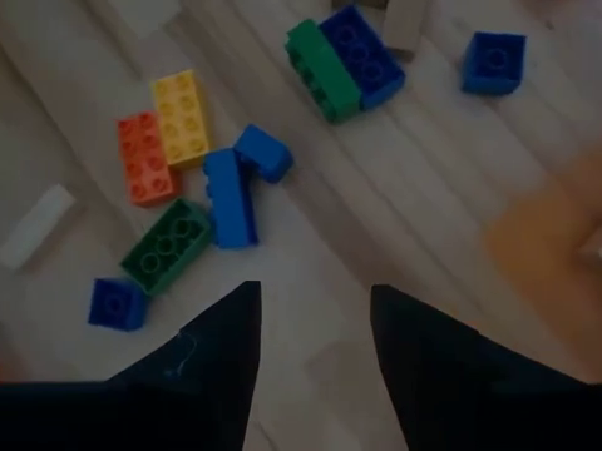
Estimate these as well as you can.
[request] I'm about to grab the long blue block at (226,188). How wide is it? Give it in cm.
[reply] 2.5 centimetres
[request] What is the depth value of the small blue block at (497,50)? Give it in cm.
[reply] 25.5 centimetres
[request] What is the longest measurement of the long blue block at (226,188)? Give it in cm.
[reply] 6.4 centimetres
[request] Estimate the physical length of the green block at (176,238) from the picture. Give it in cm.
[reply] 6.5 centimetres
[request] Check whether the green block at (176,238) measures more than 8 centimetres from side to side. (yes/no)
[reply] no
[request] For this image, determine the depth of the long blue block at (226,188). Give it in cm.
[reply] 26.3 centimetres
